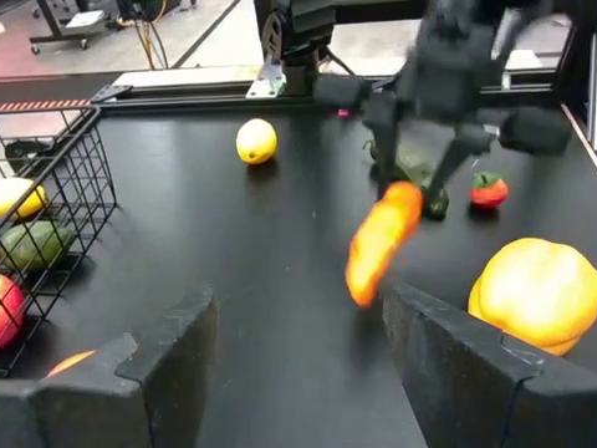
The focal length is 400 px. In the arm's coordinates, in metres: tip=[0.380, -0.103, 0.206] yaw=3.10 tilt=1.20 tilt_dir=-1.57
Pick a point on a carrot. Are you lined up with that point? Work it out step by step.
Carrot: at (379, 244)
Where the gripper would land if lowered vertically: below the image
Gap right in the image ≈ 0.058 m
Gap up in the image ≈ 0.137 m
Image right, in the arm's axes = (cos(yaw), sin(yaw)) = (cos(3.10), sin(3.10)) = (-0.999, 0.042)
Image up, in the arm's axes = (-sin(yaw), cos(yaw)) = (-0.042, -0.999)
Move = gap right * image right + gap up * image up = 0.058 * (-0.999, 0.042) + 0.137 * (-0.042, -0.999) = (-0.064, -0.134) m
Goal = tip + move = (0.380, -0.103) + (-0.064, -0.134) = (0.316, -0.237) m
Length of the move = sqrt((-0.064)^2 + (-0.134)^2) = 0.148 m
Lined up (within 0.02 m)? 0.148 >= 0.02, so no
